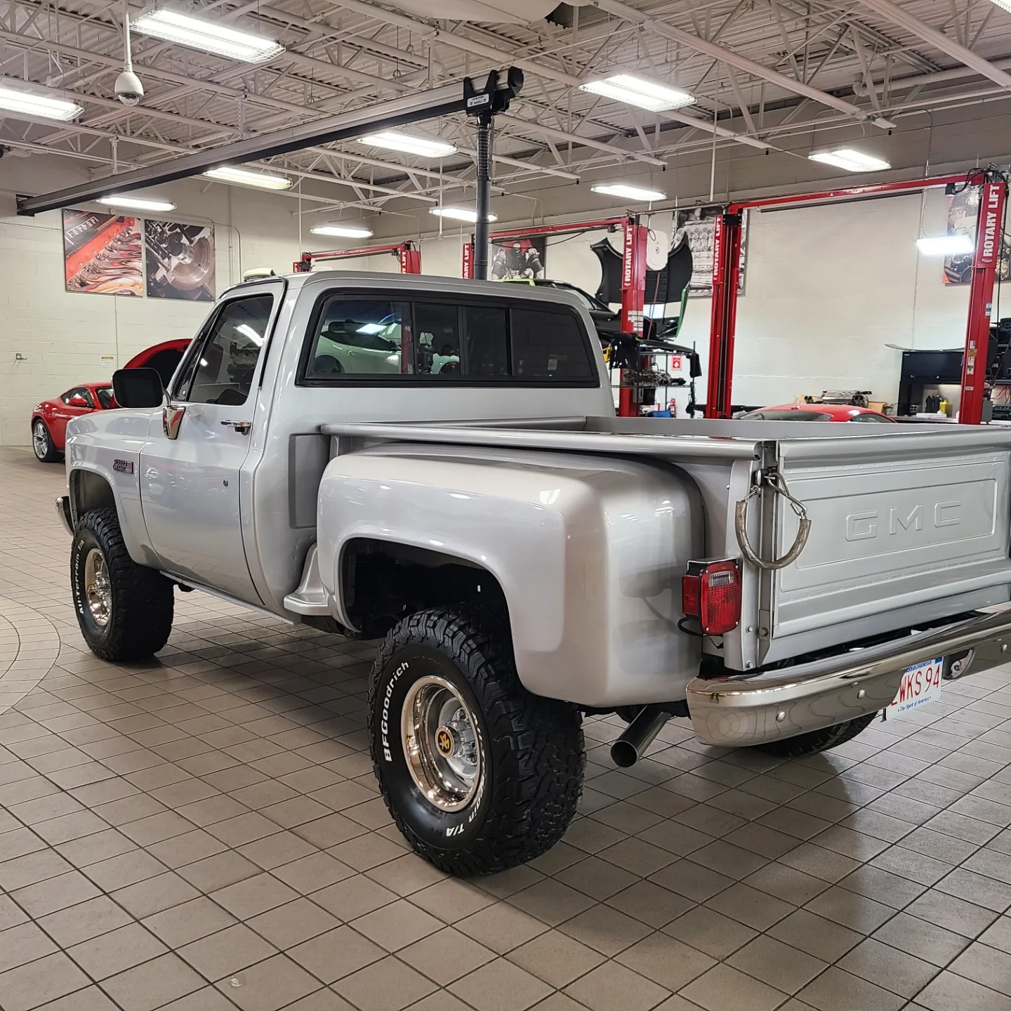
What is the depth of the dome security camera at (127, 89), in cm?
865.6
